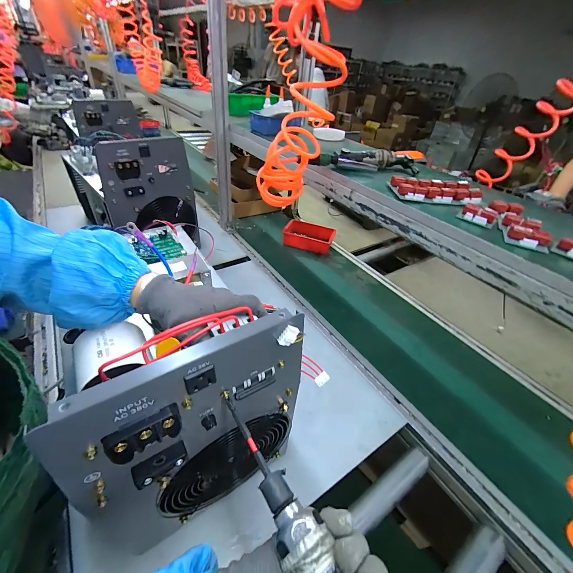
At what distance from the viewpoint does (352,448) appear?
552mm

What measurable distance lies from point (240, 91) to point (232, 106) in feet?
0.220

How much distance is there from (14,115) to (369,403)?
2305 millimetres

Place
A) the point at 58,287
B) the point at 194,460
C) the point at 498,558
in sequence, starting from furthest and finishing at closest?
the point at 498,558, the point at 194,460, the point at 58,287

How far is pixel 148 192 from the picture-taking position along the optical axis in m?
0.801

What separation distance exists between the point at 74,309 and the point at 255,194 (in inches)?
40.29

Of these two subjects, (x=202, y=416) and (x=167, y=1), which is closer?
(x=202, y=416)

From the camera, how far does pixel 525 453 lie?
0.569 metres

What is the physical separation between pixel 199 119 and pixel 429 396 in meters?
1.221

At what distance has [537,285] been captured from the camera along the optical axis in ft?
1.240

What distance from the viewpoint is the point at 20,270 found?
27.0 centimetres

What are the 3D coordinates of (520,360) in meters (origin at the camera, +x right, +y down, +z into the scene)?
(0.625, 0.197, 0.746)

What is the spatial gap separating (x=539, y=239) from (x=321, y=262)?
680 mm

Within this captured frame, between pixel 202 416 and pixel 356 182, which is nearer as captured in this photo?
pixel 202 416

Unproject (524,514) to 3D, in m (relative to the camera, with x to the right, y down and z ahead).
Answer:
(0.414, 0.396, 0.486)

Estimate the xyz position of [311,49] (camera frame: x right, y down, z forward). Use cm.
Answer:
(3.7, -35.3, 41.6)

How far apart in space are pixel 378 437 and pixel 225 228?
0.906 meters

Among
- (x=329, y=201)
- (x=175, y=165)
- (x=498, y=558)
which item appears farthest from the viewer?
(x=329, y=201)

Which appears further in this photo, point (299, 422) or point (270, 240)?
point (270, 240)

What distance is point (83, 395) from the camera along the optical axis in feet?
0.672

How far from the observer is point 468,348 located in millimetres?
776

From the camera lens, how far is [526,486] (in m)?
0.522

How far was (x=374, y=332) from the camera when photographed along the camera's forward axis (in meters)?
0.812
